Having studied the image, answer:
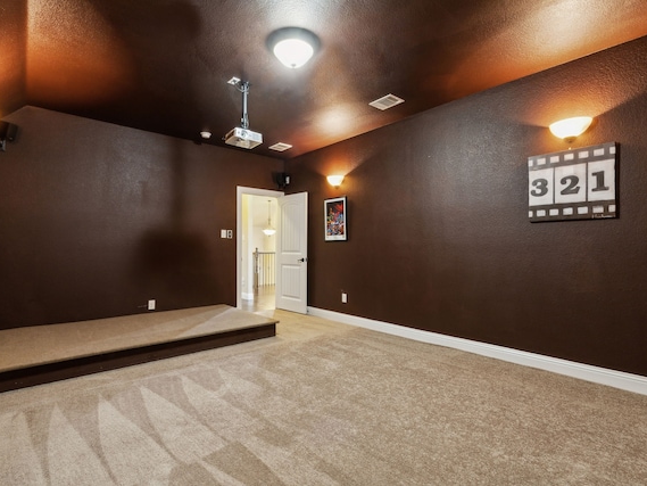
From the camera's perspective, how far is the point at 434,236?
4.00 metres

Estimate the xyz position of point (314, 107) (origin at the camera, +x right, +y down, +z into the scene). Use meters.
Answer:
(-0.11, -1.58, 3.80)

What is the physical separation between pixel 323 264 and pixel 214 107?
9.45 feet

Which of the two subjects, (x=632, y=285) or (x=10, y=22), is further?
(x=632, y=285)

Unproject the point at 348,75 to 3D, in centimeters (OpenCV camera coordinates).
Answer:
(23, -159, 310)

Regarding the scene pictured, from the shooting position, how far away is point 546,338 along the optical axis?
3152mm

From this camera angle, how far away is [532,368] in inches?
125

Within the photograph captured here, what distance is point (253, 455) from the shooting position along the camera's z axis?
1813mm

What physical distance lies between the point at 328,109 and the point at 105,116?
9.19 ft

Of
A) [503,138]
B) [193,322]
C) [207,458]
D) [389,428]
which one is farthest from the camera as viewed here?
[193,322]

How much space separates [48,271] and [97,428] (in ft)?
8.92

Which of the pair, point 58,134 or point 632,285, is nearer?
point 632,285

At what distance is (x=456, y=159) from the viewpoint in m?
3.79

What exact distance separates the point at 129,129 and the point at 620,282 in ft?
18.8

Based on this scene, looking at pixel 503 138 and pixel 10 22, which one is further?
pixel 503 138

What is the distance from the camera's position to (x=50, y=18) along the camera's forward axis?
220 cm

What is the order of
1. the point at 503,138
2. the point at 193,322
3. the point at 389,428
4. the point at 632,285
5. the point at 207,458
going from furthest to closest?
the point at 193,322, the point at 503,138, the point at 632,285, the point at 389,428, the point at 207,458

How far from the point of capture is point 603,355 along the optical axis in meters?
2.86

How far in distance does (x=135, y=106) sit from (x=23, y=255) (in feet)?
7.10

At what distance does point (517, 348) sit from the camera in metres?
3.33

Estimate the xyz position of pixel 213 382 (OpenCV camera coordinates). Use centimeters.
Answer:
(-95, 120, 277)

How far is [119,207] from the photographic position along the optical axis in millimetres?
4364

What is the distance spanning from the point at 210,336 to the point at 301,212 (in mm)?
2780
